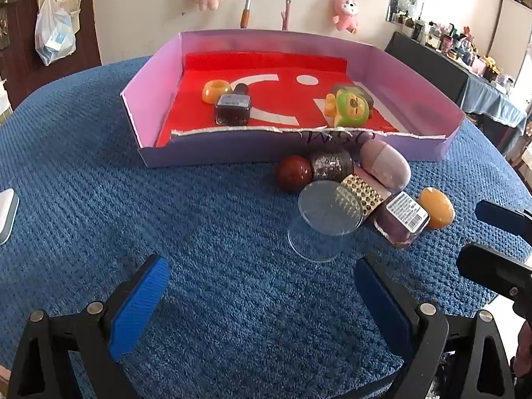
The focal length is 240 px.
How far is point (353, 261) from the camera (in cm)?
13.8
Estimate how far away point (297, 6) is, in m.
1.008
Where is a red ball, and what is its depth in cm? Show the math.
Position in the image: (295, 173)
Endpoints: (278, 186), (308, 160)
Size in pixels = sqrt((308 - 278)^2 + (186 - 160)^2) = 40 px
Real size: about 2.8 cm
Distance = focal length * real size / size in pixels = 240 * 2.8 / 40 = 16.8 cm
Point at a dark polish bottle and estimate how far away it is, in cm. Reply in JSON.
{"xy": [233, 107], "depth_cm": 20.9}
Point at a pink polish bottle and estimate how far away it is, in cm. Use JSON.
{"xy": [402, 217], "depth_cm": 14.1}
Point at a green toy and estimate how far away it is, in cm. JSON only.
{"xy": [352, 106], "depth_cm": 21.2}
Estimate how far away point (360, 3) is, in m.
0.995
